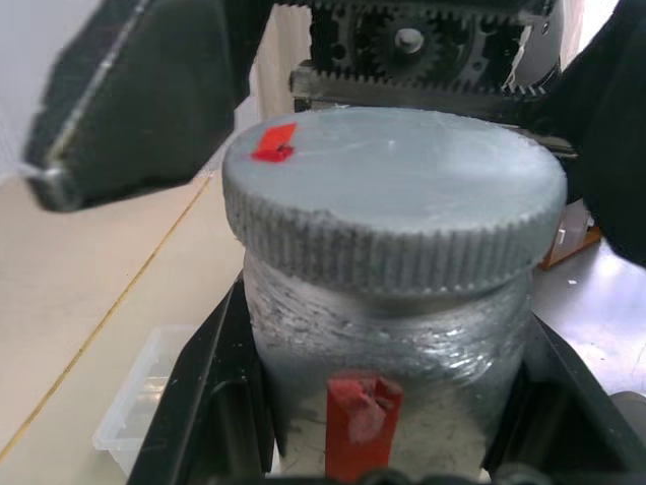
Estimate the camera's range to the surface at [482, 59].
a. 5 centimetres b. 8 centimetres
b.
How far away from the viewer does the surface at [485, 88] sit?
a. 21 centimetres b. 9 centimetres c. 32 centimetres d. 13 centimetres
b.
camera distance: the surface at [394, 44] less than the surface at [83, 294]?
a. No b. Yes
b.
